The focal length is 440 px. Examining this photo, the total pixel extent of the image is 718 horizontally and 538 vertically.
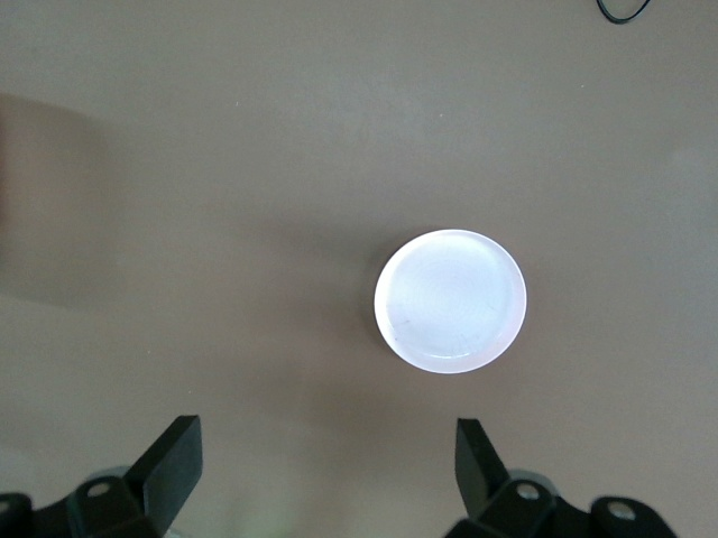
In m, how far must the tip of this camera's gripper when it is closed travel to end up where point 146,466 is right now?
0.068

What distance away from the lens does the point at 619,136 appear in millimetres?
492

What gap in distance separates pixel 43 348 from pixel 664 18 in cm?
87.1

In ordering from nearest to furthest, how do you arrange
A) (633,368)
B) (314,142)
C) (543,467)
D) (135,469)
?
1. (135,469)
2. (314,142)
3. (633,368)
4. (543,467)

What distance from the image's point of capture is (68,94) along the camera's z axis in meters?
0.522

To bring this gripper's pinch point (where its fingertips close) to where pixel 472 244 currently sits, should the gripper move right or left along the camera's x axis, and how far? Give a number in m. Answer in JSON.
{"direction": "right", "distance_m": 0.144}

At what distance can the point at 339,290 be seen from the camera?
0.555 m

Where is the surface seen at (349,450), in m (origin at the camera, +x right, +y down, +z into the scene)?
(-0.017, 0.251, 0.607)

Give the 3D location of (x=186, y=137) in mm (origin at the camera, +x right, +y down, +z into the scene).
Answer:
(-212, -162, 524)

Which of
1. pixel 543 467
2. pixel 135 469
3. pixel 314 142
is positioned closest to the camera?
pixel 135 469

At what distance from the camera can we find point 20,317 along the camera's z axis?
0.594m

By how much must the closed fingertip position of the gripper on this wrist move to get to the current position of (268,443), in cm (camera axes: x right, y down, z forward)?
(-12.1, 18.5, 44.9)

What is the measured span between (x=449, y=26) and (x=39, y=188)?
54.1 centimetres

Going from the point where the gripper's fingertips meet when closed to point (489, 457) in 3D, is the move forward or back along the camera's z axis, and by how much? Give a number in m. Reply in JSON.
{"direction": "back", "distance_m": 0.043}

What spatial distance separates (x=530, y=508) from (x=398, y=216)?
0.448 m

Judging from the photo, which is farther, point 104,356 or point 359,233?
point 104,356

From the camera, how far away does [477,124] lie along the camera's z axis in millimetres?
499

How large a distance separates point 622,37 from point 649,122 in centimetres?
9.8

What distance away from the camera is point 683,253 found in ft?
1.695

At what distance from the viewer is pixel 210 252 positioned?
55.5 centimetres

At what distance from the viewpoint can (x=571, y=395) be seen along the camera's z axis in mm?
567

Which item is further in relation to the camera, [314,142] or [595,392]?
[595,392]

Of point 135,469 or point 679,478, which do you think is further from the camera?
point 679,478

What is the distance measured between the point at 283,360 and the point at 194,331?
12.5 centimetres

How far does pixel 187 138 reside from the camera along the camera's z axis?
524 millimetres

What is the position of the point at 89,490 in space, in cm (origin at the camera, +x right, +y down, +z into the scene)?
(-6.5, 5.2, 10.2)

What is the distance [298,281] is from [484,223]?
24.1 centimetres
